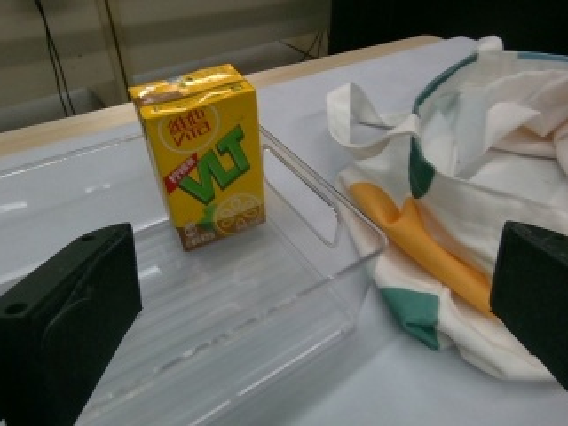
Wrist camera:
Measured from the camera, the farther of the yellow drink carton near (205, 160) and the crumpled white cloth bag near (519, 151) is the crumpled white cloth bag.
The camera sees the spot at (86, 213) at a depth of 299 millimetres.
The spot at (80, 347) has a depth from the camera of 69 millimetres.
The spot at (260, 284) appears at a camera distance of 256 millimetres.
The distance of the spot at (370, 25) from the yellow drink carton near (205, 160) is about 1215 millimetres.
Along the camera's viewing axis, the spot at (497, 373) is 216 millimetres out.
